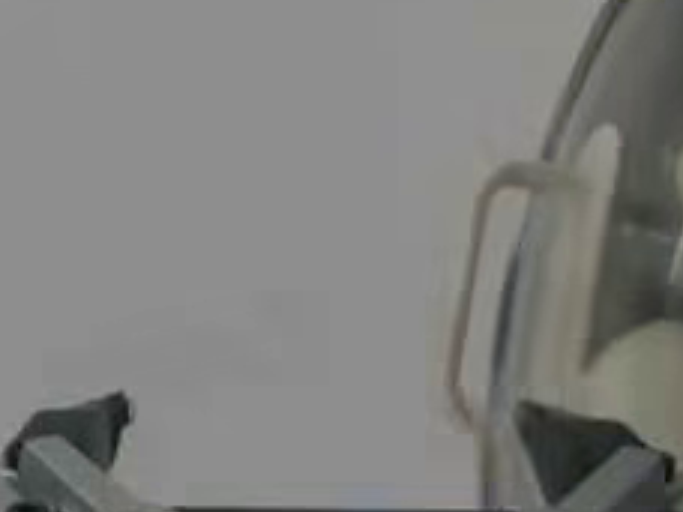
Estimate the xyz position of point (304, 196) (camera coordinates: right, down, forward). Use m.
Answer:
(-0.025, -0.039, 0.638)

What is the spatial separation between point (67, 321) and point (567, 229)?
334 millimetres

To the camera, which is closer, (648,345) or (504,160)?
(648,345)

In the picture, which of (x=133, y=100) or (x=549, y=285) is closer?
(x=549, y=285)

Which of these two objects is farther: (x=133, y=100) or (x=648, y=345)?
(x=133, y=100)

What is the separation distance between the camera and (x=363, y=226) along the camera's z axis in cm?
64.2

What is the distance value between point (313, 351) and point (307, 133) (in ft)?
0.46

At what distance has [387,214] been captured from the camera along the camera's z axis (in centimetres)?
64.4

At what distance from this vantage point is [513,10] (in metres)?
0.63

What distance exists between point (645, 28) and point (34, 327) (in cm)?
40.9

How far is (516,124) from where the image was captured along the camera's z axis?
2.078 ft

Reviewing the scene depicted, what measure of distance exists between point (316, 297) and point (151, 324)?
0.348ft

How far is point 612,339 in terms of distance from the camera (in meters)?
0.42

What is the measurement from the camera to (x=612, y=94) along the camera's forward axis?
40.4cm

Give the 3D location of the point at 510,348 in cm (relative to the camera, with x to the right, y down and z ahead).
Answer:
(7.4, 4.0, 44.2)

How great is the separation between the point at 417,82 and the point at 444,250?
0.11 meters

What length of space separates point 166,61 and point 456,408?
289mm

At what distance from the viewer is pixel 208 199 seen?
626 mm

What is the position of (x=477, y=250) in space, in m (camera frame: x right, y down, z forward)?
(0.087, -0.005, 0.642)

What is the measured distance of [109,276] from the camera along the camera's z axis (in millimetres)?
619

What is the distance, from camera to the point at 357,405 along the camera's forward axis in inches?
25.10
